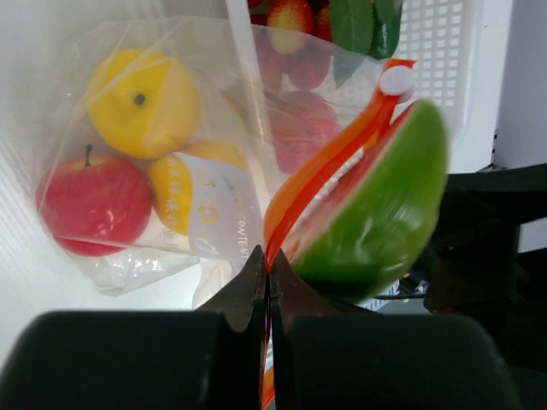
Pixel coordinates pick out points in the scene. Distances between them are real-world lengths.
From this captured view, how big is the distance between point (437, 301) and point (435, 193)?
8.2 cm

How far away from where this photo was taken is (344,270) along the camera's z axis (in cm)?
12.5

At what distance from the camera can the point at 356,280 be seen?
12.7 cm

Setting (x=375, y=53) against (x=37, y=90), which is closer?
(x=37, y=90)

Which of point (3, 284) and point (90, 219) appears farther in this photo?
point (3, 284)

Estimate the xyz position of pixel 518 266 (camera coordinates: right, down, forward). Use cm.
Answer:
(11.7, 2.8, 15.8)

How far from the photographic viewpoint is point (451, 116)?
36.3 cm

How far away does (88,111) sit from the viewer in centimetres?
26.3

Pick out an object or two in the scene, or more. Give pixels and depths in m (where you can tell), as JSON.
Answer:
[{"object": "zipper", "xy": [325, 171], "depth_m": 0.132}, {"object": "zip-top bag", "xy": [206, 51]}]

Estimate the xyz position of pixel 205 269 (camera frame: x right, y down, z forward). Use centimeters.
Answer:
(-7.8, 6.9, 37.4)

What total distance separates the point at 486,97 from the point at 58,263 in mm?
652

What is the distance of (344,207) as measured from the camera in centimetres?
12.4

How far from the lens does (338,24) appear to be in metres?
0.229

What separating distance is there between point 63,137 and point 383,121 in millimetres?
256

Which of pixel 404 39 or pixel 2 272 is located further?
pixel 404 39

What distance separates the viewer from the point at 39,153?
0.264 m

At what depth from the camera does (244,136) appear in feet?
0.927

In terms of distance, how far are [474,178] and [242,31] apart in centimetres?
16.5
